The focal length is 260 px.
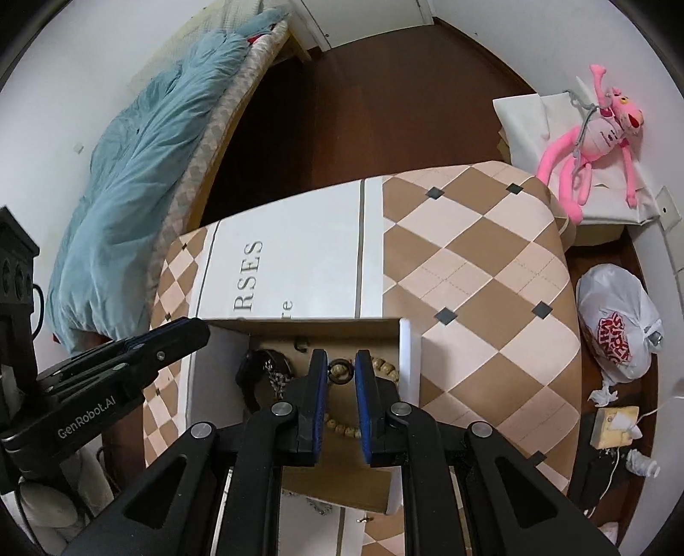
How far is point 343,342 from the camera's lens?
22.4 centimetres

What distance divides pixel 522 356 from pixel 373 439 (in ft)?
0.533

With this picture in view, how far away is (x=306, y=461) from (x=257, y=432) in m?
0.016

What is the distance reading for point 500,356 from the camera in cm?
17.1

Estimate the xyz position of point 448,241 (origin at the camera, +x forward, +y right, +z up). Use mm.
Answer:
(215, 95, 43)

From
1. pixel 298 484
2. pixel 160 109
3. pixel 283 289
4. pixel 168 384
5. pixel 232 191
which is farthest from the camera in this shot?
pixel 232 191

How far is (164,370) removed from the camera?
31.9 cm

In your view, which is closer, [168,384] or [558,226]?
[558,226]

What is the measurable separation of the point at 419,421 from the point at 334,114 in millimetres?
1323

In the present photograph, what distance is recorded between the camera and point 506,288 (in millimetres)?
183

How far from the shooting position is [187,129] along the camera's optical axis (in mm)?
490

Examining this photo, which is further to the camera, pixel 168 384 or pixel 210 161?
pixel 210 161

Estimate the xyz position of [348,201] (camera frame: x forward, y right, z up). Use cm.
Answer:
(27.2, 0.9, 9.6)

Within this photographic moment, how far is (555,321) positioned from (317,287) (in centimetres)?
21.8

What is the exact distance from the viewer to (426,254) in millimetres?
220

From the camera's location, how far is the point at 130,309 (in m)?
0.360

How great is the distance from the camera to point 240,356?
24.8cm
